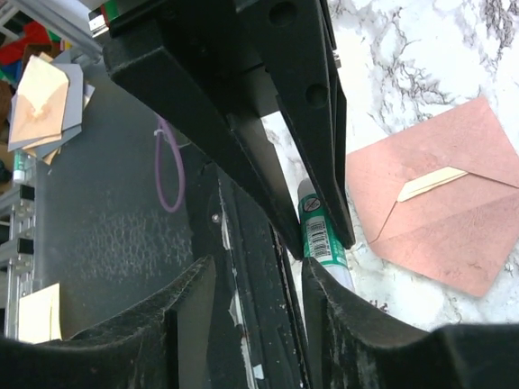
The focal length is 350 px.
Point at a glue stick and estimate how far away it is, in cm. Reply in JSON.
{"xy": [323, 247], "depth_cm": 15.6}
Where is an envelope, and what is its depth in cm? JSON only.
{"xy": [453, 233], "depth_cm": 34.7}
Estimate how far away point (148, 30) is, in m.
0.099
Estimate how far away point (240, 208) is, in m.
0.478
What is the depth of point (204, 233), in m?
0.495
